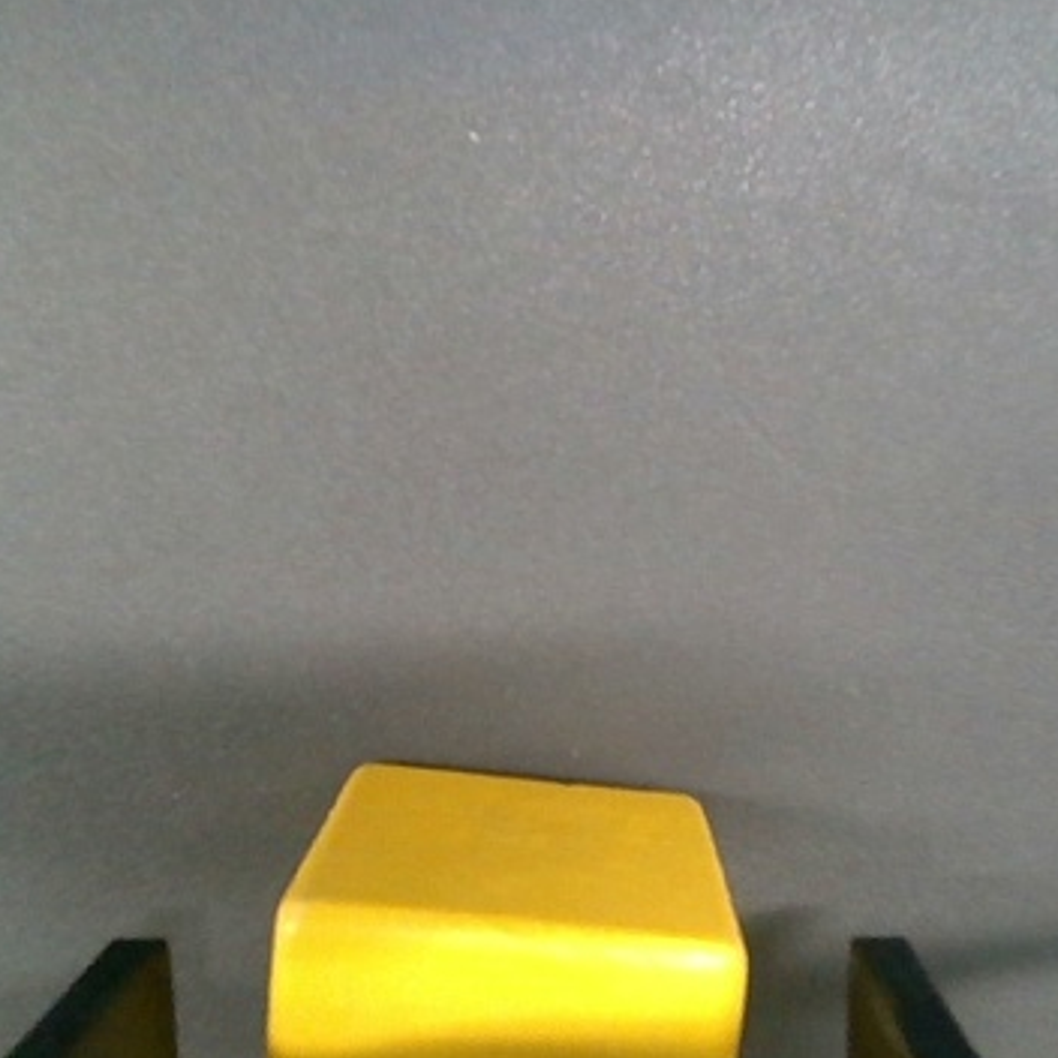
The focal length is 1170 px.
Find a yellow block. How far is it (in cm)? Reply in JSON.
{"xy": [506, 987], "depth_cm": 11.8}
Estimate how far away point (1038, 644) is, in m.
0.17
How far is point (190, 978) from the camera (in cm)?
17.0
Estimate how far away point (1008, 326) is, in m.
0.16
